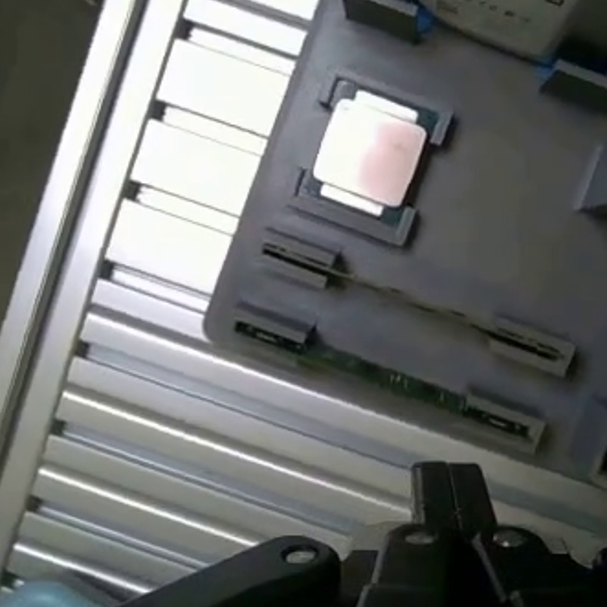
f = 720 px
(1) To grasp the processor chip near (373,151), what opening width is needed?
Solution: 1.6 inches
